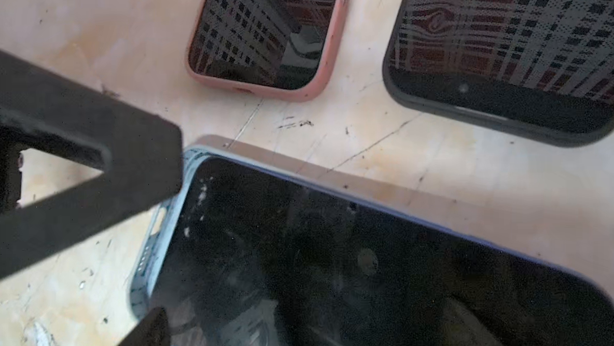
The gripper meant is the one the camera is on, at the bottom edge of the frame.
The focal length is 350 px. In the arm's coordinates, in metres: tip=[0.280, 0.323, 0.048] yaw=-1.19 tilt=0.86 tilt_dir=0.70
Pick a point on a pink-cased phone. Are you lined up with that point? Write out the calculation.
Pink-cased phone: at (306, 92)
Where the gripper would land if lowered vertically: (326, 314)
Gap right in the image ≈ -0.005 m
Gap up in the image ≈ 0.077 m
Image right, in the arm's axes = (cos(yaw), sin(yaw)) = (cos(-1.19), sin(-1.19)) = (0.372, -0.928)
Image up, in the arm's axes = (-sin(yaw), cos(yaw)) = (0.928, 0.372)
Move = gap right × image right + gap up × image up = -0.005 × (0.372, -0.928) + 0.077 × (0.928, 0.372) = (0.070, 0.033) m
Target = tip + move = (0.280, 0.323) + (0.070, 0.033) = (0.350, 0.356) m
Distance to move = √(0.070² + 0.033²) = 0.077 m
Lined up (within 0.02 m)? 0.077 ≥ 0.02, so no
